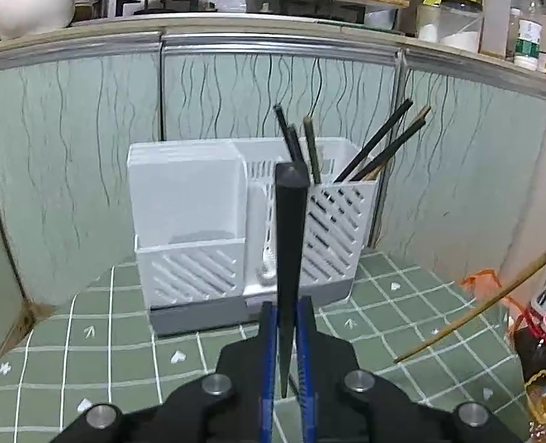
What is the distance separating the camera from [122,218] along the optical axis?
29.52 inches

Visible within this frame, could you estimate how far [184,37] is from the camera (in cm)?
58.9

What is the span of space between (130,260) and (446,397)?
430 mm

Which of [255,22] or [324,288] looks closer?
[324,288]

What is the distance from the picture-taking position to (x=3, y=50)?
0.544m

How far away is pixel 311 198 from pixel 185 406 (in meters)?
0.287

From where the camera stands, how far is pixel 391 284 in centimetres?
47.5

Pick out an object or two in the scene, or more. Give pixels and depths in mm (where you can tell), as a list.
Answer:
- green checked tablecloth [116, 355]: 336 mm
- black chopstick [289, 241]
- white utensil holder [188, 241]: 347 mm

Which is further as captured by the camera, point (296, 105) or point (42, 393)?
point (296, 105)

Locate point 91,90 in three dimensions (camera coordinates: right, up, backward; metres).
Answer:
(-0.351, 0.252, -0.613)

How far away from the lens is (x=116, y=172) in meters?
0.699

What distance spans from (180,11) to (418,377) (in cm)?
98.0

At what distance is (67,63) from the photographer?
0.580 m

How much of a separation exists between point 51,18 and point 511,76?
0.977 metres

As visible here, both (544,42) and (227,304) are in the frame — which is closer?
(227,304)

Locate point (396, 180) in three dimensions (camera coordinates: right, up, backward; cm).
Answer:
(25.8, 8.5, -73.6)

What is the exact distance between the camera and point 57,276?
0.817 metres

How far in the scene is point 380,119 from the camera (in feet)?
2.251
